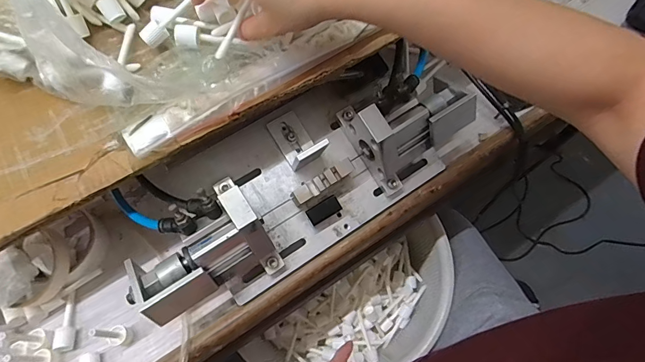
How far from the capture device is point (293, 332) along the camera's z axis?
2.100 ft

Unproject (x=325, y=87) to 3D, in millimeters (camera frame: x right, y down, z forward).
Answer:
(3, -107, 452)

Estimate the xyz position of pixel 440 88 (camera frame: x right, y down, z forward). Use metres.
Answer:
(0.135, -0.106, 0.452)

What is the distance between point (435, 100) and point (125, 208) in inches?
13.31

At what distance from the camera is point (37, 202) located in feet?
1.06

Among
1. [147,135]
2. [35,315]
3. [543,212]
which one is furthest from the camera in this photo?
[543,212]

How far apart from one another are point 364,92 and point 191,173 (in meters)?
0.22

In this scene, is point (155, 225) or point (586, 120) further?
point (155, 225)

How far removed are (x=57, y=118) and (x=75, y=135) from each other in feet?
0.09

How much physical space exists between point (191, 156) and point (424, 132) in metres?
0.26

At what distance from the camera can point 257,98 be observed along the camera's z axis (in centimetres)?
34.8

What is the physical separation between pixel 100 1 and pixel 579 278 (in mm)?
1148

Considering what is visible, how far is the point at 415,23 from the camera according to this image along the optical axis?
0.901ft

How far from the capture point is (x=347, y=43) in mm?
372

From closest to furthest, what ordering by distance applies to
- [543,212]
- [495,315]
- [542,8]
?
[542,8]
[495,315]
[543,212]

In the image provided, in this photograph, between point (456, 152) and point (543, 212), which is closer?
point (456, 152)

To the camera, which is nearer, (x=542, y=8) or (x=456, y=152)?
(x=542, y=8)

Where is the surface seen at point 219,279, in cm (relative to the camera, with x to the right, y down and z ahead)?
(-9.7, 9.3, 37.1)

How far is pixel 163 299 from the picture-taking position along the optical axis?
34.9 centimetres

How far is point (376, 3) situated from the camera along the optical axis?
27.2 cm

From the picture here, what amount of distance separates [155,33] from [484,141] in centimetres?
39.1

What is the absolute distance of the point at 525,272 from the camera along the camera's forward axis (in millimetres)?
1100

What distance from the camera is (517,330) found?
1.010ft
